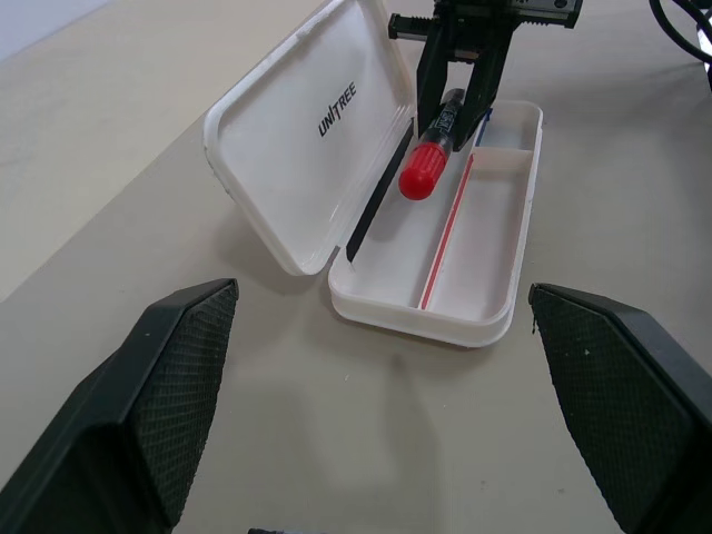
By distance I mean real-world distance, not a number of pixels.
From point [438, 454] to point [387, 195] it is 14 cm.
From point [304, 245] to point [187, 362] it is 12 cm.
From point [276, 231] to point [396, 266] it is 7 cm.
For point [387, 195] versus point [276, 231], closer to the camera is point [276, 231].
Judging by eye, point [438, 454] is 15 cm from the camera.
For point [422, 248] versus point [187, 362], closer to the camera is point [187, 362].
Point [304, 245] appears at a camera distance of 19 cm.
